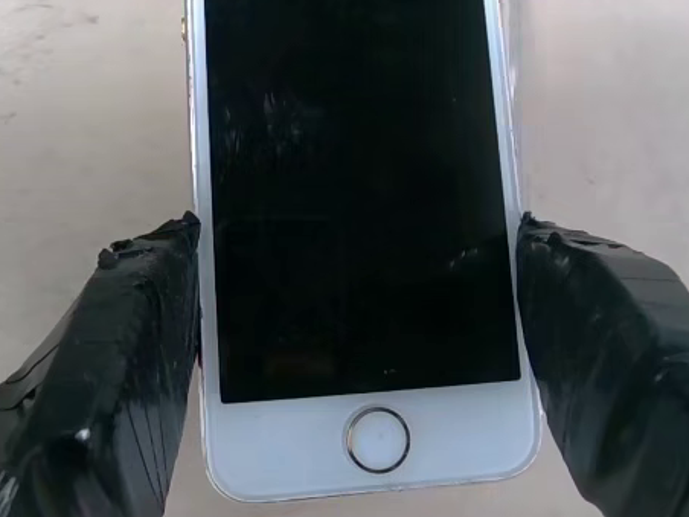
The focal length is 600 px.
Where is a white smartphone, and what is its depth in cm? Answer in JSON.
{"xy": [366, 366], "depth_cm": 9.4}
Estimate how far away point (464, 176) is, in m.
0.101
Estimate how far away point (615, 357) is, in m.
0.067
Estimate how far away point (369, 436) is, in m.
0.093
